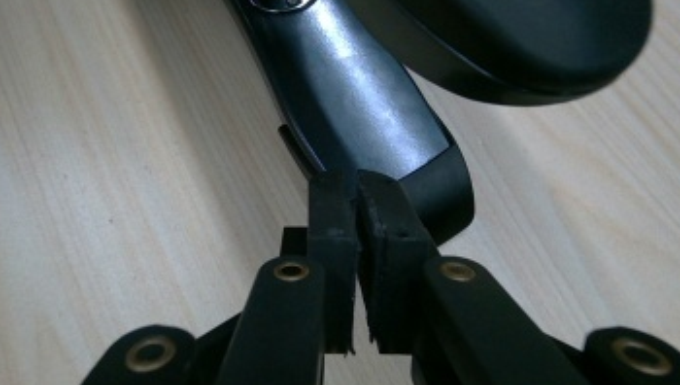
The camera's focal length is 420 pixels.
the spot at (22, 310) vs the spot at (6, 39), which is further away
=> The spot at (6, 39).
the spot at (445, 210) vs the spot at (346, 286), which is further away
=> The spot at (445, 210).
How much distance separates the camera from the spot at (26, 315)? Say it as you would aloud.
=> Thirteen centimetres.
